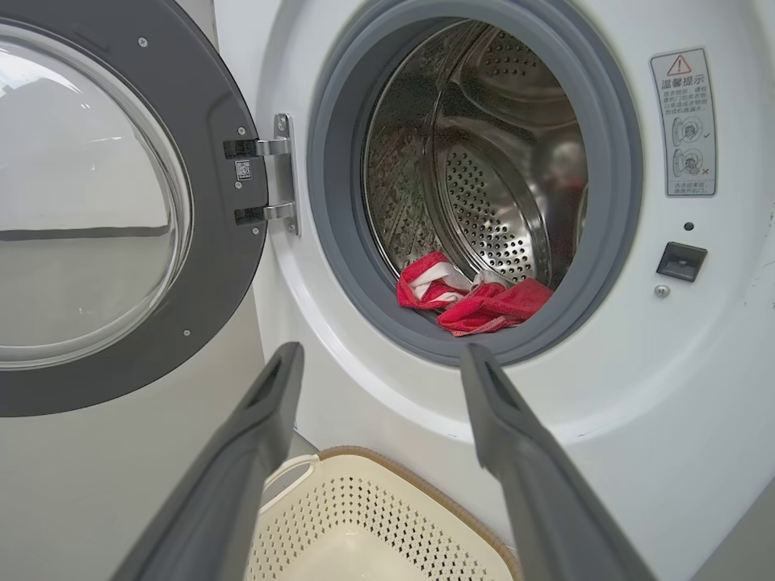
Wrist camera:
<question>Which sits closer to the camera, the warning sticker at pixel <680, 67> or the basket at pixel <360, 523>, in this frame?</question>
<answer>the warning sticker</answer>
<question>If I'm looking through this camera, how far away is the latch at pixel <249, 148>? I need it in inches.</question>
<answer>17.8 in</answer>
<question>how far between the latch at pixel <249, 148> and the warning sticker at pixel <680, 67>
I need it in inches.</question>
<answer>15.6 in</answer>
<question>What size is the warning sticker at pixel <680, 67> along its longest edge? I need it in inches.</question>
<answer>3.3 in</answer>
